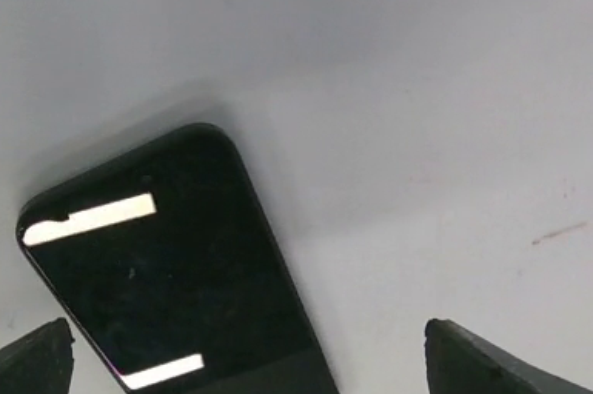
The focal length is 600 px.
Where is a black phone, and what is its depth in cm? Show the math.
Position in the image: (153, 245)
Opposite edges: (97, 353), (284, 265)
Size in the image = √((284 − 97)² + (353 − 265)²) = 207 px
Physical size ≈ 6.9 cm
Depth = focal length × physical size ÷ size in the image = 600 × 6.9 ÷ 207 = 20.0 cm
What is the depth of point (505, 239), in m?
0.238
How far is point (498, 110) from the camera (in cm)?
20.8
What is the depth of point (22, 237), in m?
0.175
